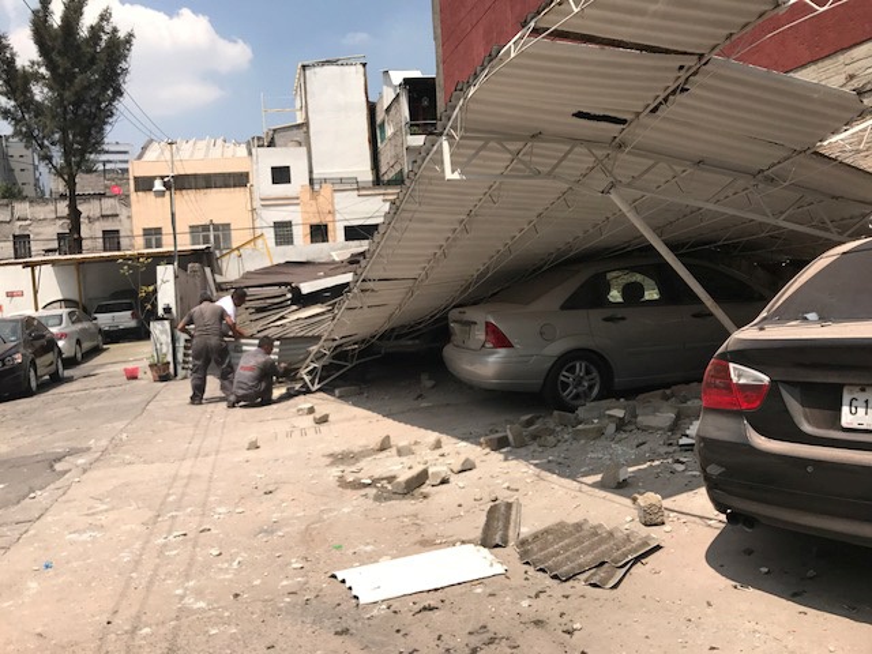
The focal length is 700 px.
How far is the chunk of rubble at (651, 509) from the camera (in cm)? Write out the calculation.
Endpoints: (649, 491), (649, 527)
Actual size ≈ 20.8 cm
Size in the image = 527 − 491 = 36 px
Distance = focal length × actual size ÷ size in the image = 700 × 20.8 ÷ 36 = 404.4 cm
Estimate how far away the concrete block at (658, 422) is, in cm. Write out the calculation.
Endpoints: (636, 421), (675, 421)
Actual size ≈ 32.9 cm
Size in the image = 675 − 636 = 39 px
Distance = focal length × actual size ÷ size in the image = 700 × 32.9 ÷ 39 = 590.5 cm
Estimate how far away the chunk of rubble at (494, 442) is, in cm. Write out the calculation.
Endpoints: (480, 445), (509, 438)
Actual size ≈ 25.6 cm
Size in the image = √((509 − 480)² + (445 − 438)²) = 30 px
Distance = focal length × actual size ÷ size in the image = 700 × 25.6 ÷ 30 = 597.3 cm
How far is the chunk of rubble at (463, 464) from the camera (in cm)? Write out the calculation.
Endpoints: (450, 468), (475, 461)
Actual size ≈ 20.8 cm
Size in the image = √((475 − 450)² + (468 − 461)²) = 26 px
Distance = focal length × actual size ÷ size in the image = 700 × 20.8 ÷ 26 = 560.0 cm
